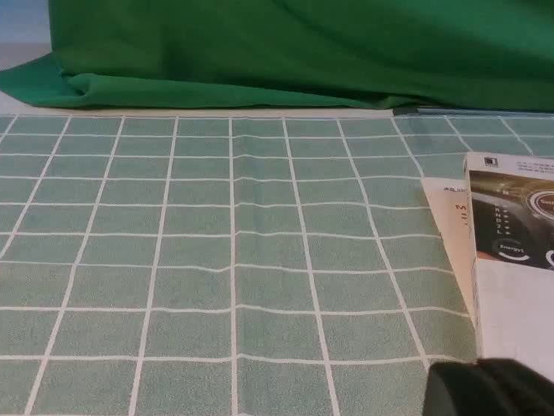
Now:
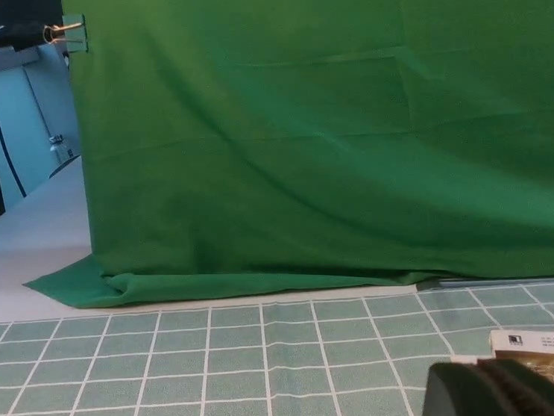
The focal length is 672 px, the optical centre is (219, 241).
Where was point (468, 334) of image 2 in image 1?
[441, 158]
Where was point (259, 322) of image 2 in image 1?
[228, 134]
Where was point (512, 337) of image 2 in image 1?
[488, 160]
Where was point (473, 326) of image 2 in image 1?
[447, 151]
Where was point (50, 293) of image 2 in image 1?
[5, 88]
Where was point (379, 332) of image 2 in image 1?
[351, 152]
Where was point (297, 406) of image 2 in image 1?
[260, 215]
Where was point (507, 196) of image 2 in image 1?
[502, 19]
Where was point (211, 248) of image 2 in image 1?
[182, 53]
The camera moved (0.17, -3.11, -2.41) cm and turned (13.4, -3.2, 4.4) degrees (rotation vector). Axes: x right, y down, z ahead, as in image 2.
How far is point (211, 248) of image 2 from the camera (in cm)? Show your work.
Same point in image 1: (182, 53)
Lens distortion: small
With the camera's turn undone = (182, 53) rotated by (-13.4, 3.2, -4.4) degrees = (212, 217)
Parallax in y = 217 − 248 = -31 px
Pixels from centre = 217 − 241 = -24 px
Depth = (focal length × move down − pixels from centre × move ahead) / parallax = (672 × (-3.11) − (-24) × (-2.41)) / (-31) = (-2089.92 − 57.84) / (-31) = -2147.76 / (-31) = 69.3 cm
